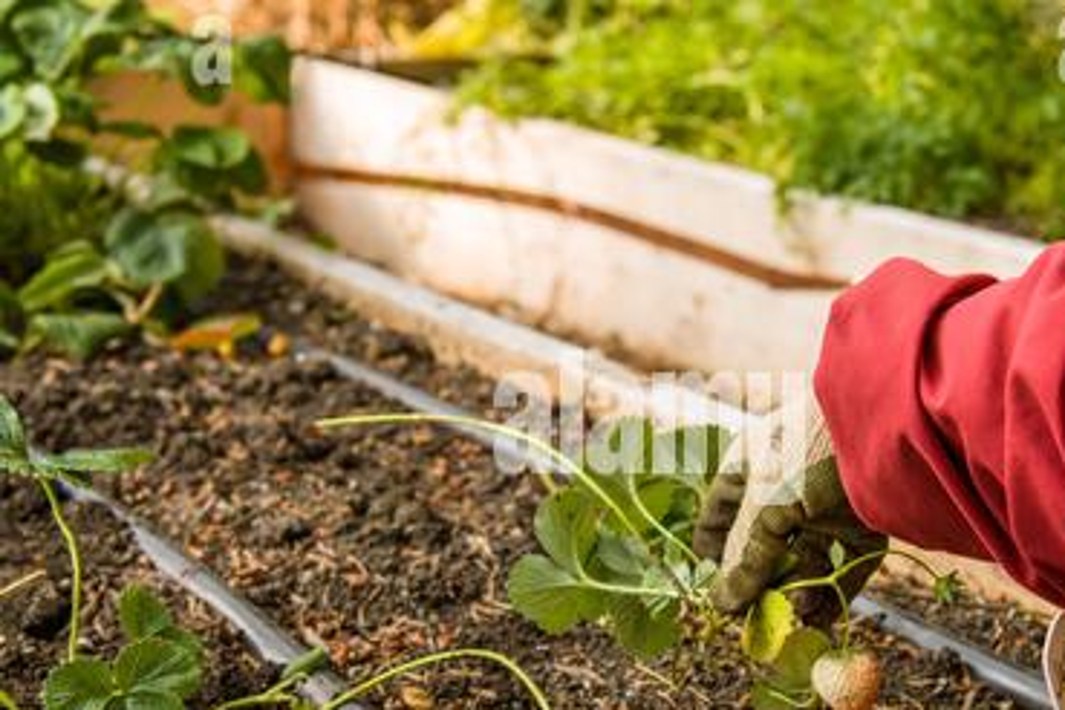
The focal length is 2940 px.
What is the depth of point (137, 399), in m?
2.285
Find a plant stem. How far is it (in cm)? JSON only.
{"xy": [492, 428], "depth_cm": 186.0}
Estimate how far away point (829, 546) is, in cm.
175.5
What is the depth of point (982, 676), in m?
1.831
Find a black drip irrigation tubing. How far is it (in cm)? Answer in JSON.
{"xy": [870, 607], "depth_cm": 191.2}
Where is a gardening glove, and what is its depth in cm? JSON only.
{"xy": [783, 515], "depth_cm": 169.1}
